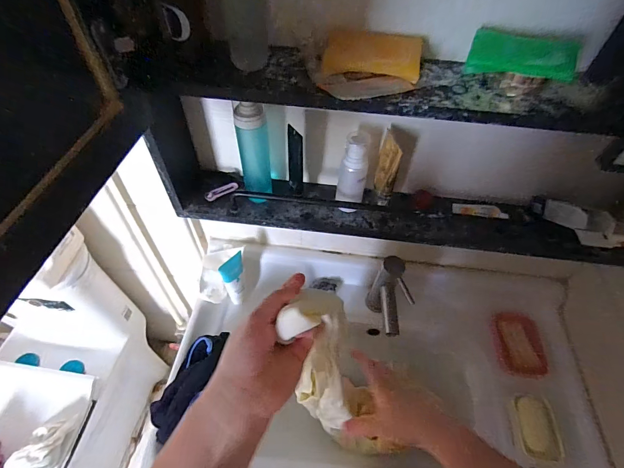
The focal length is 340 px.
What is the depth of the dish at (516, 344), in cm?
74.5
